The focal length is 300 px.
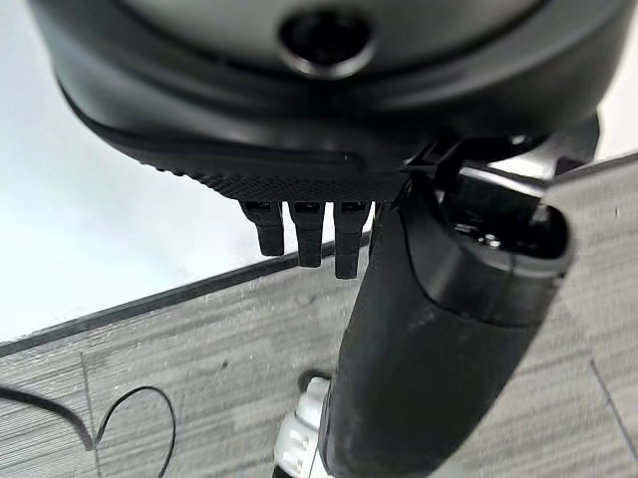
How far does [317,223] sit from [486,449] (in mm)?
599

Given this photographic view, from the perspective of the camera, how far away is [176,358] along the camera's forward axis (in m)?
0.592

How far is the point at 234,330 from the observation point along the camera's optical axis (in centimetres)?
60.5

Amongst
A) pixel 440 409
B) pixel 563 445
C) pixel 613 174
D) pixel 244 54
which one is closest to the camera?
pixel 244 54

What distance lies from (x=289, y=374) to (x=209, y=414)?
162 mm

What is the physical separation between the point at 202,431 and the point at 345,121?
663 millimetres

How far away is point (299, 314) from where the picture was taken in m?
0.610

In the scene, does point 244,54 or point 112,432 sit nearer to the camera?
point 244,54

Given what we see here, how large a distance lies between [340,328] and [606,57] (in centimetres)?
58.6

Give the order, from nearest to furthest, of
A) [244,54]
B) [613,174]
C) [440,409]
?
[244,54] < [440,409] < [613,174]

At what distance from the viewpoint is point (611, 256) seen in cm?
60.6

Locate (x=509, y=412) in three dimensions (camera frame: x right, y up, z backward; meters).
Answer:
(0.321, -0.291, -0.543)

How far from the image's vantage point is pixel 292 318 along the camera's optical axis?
60.8 cm

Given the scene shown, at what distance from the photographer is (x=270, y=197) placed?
0.084 meters

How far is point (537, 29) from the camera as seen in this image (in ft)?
0.131

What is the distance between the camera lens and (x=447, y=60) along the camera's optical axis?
0.043m

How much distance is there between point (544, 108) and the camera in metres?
0.048

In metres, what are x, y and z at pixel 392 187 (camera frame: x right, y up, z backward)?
(0.014, 0.015, -0.071)

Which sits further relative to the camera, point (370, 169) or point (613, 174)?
point (613, 174)

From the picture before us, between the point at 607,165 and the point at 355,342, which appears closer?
the point at 355,342

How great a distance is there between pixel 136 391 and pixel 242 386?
0.668 ft

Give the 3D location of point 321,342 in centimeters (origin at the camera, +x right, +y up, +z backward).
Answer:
(-2.1, -17.9, -59.4)

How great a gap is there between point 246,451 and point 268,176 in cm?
62.7
